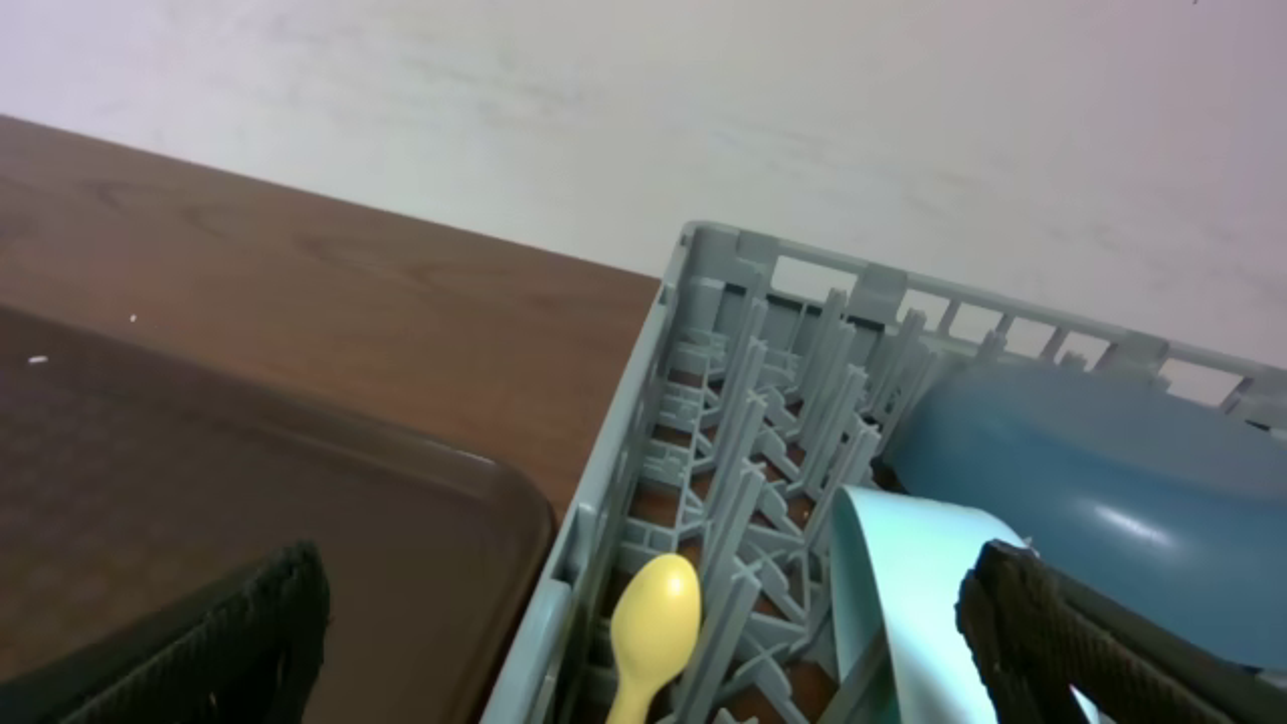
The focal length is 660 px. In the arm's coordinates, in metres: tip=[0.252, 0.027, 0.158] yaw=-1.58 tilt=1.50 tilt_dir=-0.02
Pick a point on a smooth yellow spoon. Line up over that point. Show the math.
Smooth yellow spoon: pixel (658, 606)
Where the gripper would land: below the picture
Error right in the picture: about 0.027 m
Error up in the picture: about 0.103 m
Picture right, in the arm's axes = (cos(yaw), sin(yaw)) = (cos(-1.58), sin(-1.58)) = (-0.009, -1.000)
Picture up, in the arm's axes = (-sin(yaw), cos(yaw)) = (1.000, -0.009)
Move = error right * picture right + error up * picture up = 0.027 * (-0.009, -1.000) + 0.103 * (1.000, -0.009) = (0.103, -0.028) m
Goal = tip + move = (0.252, 0.027) + (0.103, -0.028) = (0.355, -0.001) m
Distance to move = sqrt(0.103^2 + (-0.028)^2) = 0.107 m
Already lined up (within 0.02 m)? 0.107 >= 0.02, so no
